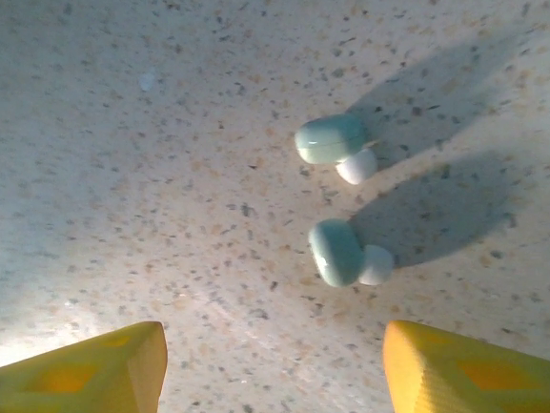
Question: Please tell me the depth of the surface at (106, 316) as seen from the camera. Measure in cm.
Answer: 16.6 cm

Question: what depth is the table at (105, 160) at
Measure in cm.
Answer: 16.6 cm

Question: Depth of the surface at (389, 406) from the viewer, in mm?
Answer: 120 mm

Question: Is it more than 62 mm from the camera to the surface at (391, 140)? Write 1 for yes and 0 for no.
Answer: 1

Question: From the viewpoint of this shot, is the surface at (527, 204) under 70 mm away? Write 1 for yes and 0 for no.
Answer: 0

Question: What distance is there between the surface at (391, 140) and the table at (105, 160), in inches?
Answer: 4.8 in

